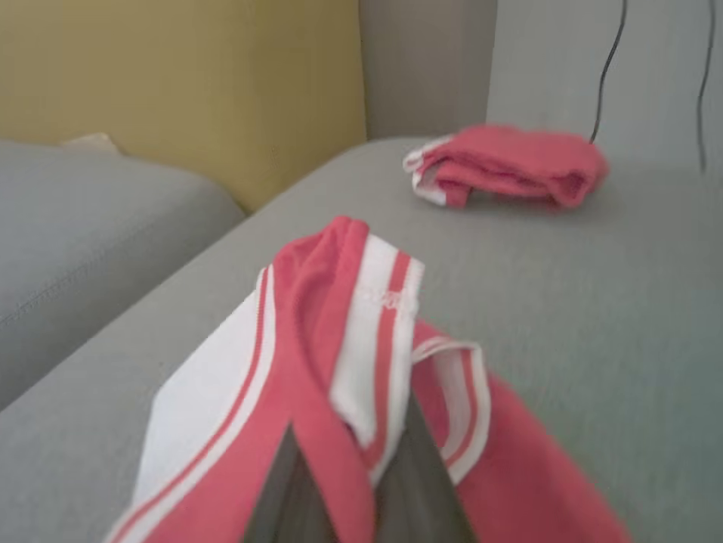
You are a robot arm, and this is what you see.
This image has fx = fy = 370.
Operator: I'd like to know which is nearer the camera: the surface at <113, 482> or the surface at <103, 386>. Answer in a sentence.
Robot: The nearer one is the surface at <113, 482>.
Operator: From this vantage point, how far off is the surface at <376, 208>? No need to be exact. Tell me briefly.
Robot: Roughly 350 mm.
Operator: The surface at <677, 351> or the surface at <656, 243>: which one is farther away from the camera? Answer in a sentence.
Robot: It would be the surface at <656, 243>.
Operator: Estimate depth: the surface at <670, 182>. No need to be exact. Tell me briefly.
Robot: Approximately 367 mm.
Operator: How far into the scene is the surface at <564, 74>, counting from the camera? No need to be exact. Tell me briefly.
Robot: Roughly 803 mm from the viewpoint.
